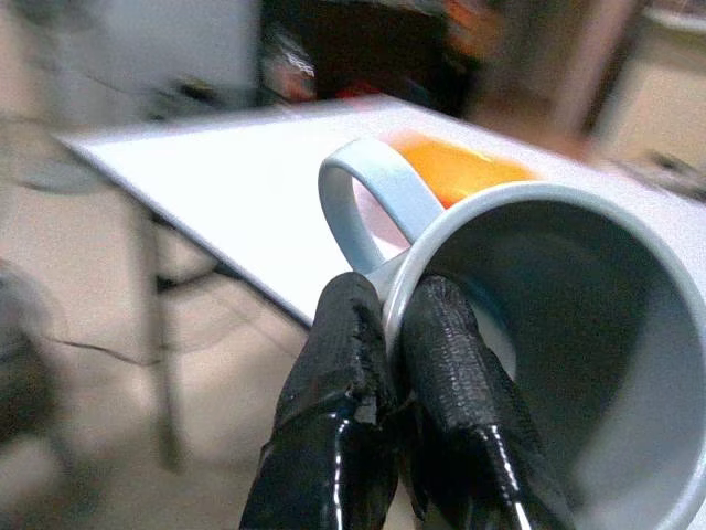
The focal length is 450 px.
the spot at pixel (189, 452) depth estimate = 88.3 cm
the spot at pixel (158, 444) minus the spot at pixel (566, 364) depth = 76.9 cm
the spot at pixel (513, 348) z distance from camera = 13.9 cm
